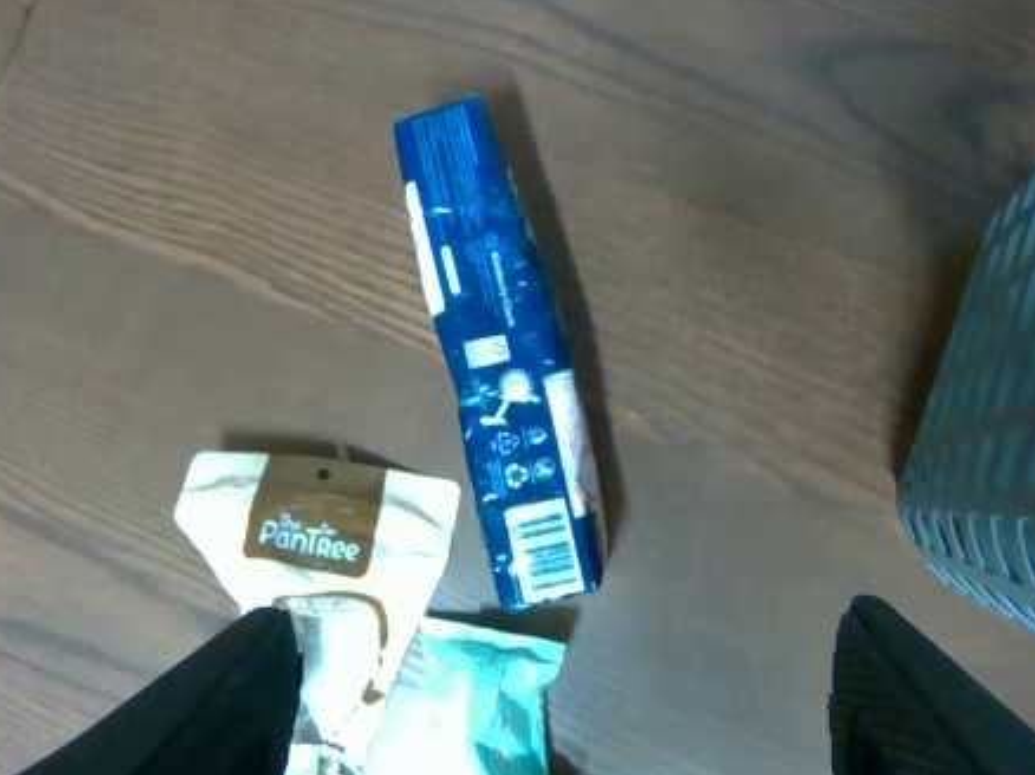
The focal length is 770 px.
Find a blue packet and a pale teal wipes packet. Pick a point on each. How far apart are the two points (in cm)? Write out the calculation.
Blue packet: at (490, 303), depth: about 40.2 cm
Pale teal wipes packet: at (459, 743), depth: about 39.5 cm
Difference in the image plane: about 22.8 cm
Depth difference = 40.2 - 39.5 = 0.7 cm
Distance = sqrt(difference in the image plane^2 + depth difference^2) = sqrt(22.8^2 + 0.7^2) = 22.8 cm
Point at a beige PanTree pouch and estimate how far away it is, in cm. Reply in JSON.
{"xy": [317, 532], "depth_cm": 42.4}
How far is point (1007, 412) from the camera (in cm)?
28.6
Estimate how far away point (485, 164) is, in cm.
40.9
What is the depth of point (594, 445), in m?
0.45
